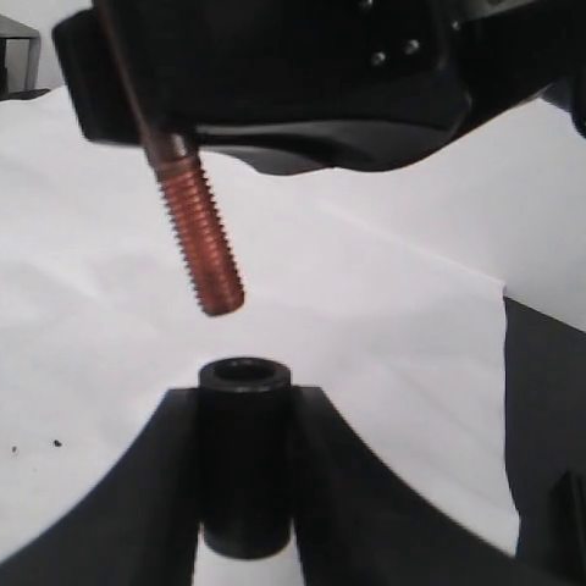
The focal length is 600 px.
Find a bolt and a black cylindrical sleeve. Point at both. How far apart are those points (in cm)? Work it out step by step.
Bolt: at (200, 239), depth ≈ 10.1 cm
Black cylindrical sleeve: at (244, 470), depth ≈ 10.7 cm
Offset in the image plane ≈ 4.1 cm
Depth offset = 10.7 − 10.1 = 0.6 cm
Distance = √(offset in the image plane² + depth offset²) = √(4.1² + 0.6²) = 4.1 cm
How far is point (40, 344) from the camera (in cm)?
36.4
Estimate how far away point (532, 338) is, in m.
0.589
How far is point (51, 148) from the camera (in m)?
0.610
